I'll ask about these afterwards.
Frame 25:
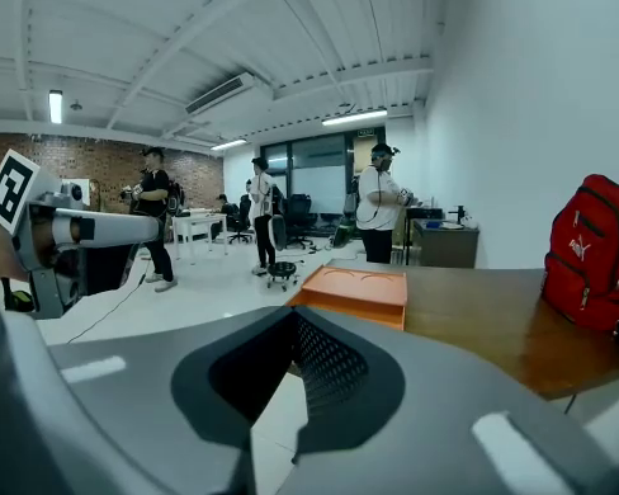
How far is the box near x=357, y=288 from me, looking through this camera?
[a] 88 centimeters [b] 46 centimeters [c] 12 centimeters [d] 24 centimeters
[b] 46 centimeters
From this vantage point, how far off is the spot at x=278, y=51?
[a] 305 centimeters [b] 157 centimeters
[b] 157 centimeters
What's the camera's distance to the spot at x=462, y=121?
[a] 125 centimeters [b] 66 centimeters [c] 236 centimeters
[a] 125 centimeters
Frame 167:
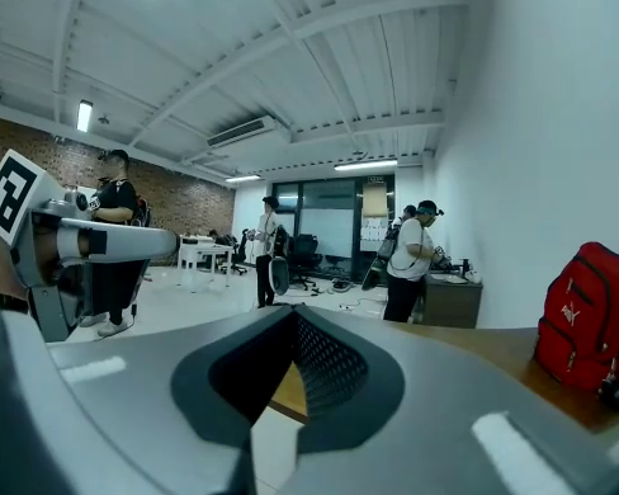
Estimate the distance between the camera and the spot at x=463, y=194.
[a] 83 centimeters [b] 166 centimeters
[b] 166 centimeters
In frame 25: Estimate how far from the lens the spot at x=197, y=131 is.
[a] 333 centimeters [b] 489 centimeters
[a] 333 centimeters
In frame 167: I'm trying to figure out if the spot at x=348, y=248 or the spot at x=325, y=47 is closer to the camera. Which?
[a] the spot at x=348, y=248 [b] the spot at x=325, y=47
[b] the spot at x=325, y=47
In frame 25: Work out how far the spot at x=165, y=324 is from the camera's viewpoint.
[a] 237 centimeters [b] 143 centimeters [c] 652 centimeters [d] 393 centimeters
[b] 143 centimeters
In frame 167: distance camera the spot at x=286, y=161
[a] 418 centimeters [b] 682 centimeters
[a] 418 centimeters
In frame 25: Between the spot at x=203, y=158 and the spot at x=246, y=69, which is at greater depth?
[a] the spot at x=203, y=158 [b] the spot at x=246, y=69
[a] the spot at x=203, y=158
